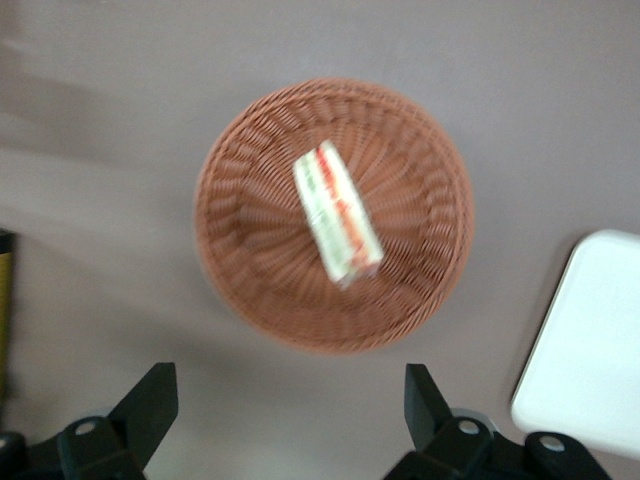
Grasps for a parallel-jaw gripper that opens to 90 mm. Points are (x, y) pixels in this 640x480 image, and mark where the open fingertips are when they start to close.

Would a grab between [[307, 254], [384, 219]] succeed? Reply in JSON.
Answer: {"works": true}

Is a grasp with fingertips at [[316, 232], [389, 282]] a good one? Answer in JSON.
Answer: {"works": false, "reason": "slips"}

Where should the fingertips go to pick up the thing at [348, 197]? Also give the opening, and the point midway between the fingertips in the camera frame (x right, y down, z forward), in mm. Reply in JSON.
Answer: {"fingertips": [[306, 252], [378, 201]], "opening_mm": 85, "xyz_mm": [18, -17, 368]}

